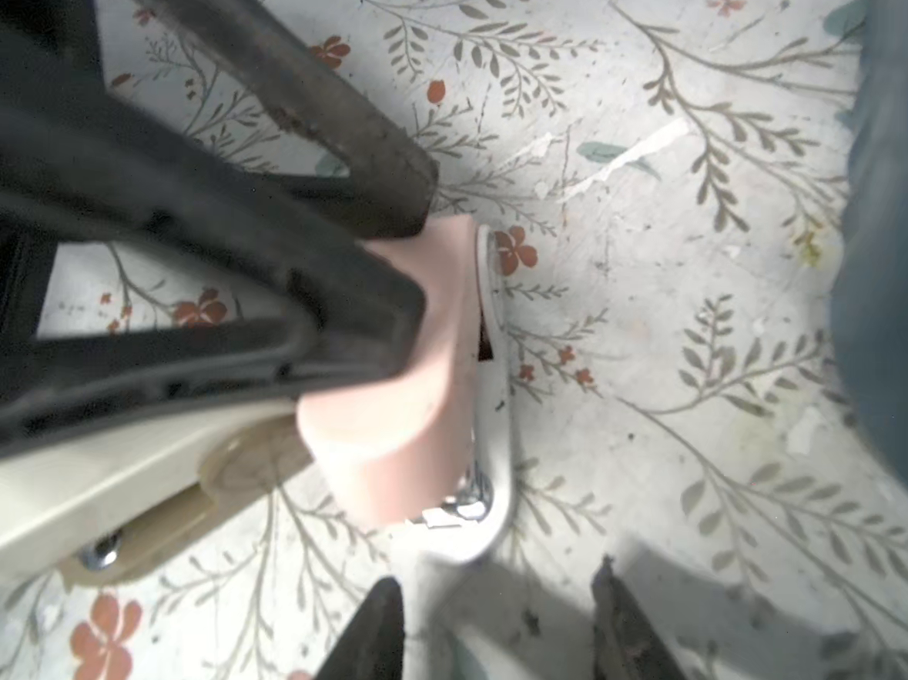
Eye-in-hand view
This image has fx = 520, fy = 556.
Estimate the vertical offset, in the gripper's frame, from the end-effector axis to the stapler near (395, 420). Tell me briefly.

1.8 inches up in the wrist view.

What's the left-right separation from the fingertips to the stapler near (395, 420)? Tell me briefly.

About 0.5 inches to the left.

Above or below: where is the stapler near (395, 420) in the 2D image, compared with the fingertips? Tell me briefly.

In the 2D image, the stapler near (395, 420) is above the fingertips.

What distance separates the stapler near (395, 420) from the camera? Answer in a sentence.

I'd estimate 2.6 inches.

